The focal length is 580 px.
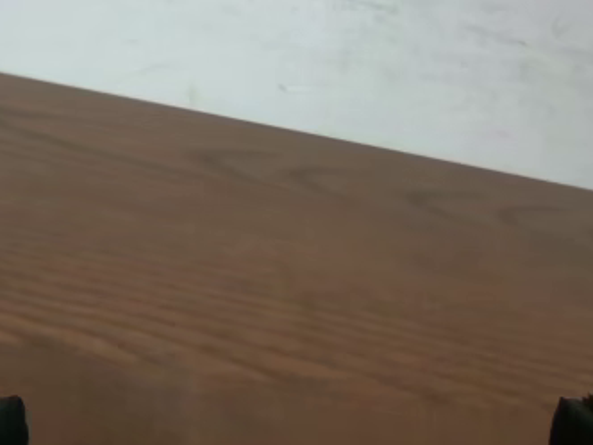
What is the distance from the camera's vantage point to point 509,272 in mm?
478

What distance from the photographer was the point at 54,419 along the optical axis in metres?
0.274

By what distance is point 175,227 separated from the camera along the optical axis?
1.393 feet

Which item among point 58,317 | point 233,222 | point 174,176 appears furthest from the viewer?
point 174,176

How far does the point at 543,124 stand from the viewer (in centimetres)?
62.4

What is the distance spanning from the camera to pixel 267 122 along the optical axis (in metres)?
0.616

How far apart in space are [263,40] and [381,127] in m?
0.155

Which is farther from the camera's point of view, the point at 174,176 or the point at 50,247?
the point at 174,176

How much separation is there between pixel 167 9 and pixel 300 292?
0.322 meters

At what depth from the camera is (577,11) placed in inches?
22.19

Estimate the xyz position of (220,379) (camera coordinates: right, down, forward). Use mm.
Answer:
(-41, 85, 316)

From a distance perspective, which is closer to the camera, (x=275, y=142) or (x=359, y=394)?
(x=359, y=394)

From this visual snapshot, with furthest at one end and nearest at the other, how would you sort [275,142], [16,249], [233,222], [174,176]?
[275,142] > [174,176] > [233,222] > [16,249]

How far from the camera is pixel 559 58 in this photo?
0.586 meters

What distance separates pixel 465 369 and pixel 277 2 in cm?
37.6

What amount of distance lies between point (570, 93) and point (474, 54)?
117mm

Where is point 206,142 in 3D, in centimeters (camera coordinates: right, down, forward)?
(-8.6, -7.7, 55.2)

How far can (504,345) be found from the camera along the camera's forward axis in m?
0.395

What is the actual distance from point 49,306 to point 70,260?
45 mm

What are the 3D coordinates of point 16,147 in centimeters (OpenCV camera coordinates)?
(-22.7, -6.1, 46.7)

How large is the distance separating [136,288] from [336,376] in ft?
0.440

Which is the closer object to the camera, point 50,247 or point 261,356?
point 261,356

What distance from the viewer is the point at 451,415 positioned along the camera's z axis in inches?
13.10
